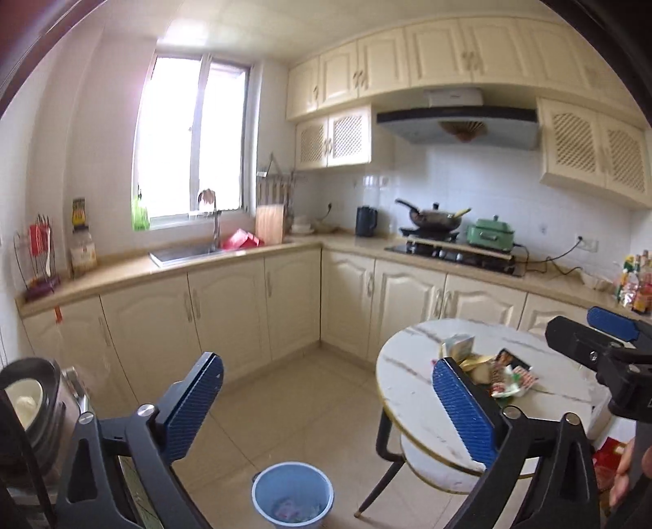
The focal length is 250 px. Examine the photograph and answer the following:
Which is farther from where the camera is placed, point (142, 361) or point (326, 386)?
point (326, 386)

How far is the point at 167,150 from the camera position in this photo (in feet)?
4.221

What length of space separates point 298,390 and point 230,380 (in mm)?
404

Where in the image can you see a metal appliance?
(37,411)

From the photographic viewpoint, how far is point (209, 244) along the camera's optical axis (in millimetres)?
1518

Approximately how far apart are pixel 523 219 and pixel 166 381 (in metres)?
2.118

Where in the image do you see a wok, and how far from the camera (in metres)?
(436, 220), 1.197 metres

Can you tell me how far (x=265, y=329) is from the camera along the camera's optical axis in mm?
1411

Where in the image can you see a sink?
[183, 252]

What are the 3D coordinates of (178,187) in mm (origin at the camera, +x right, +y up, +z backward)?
(-981, 667, -1428)

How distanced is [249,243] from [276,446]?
1.097 m

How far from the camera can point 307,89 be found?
152.6cm

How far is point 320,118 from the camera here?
1.654 metres

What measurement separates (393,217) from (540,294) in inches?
46.90

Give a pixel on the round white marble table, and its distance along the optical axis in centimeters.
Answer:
(412, 391), 45.6 centimeters

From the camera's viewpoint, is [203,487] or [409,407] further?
[203,487]

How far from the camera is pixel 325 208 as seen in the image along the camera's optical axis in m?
2.182

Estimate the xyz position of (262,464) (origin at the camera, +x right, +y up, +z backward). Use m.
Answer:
(-0.281, -0.786, -0.925)

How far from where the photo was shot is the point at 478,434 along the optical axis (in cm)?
7.4

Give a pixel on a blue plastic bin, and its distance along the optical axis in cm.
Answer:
(292, 497), 67.3 cm

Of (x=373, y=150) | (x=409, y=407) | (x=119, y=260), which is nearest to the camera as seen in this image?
(x=409, y=407)

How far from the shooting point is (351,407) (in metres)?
1.322
